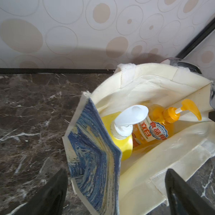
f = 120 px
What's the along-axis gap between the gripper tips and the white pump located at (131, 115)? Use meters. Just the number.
0.073
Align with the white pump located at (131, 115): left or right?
right
